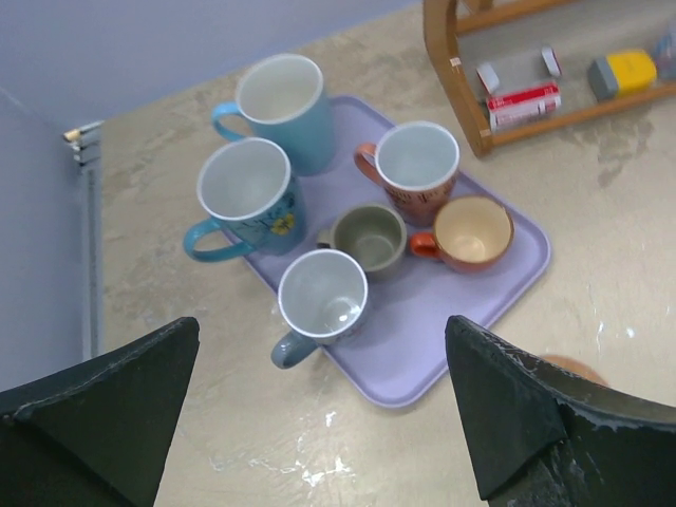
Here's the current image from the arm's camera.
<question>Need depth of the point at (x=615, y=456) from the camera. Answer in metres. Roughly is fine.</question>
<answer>0.06 m</answer>
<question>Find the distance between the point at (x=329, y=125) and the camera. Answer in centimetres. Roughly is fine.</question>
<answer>41 cm</answer>
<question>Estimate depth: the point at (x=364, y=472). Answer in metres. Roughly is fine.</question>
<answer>0.33 m</answer>
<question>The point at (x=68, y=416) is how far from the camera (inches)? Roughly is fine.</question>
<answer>3 in</answer>
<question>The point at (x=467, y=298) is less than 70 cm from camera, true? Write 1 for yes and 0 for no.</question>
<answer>1</answer>
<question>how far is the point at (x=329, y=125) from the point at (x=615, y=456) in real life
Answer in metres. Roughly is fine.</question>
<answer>0.39 m</answer>
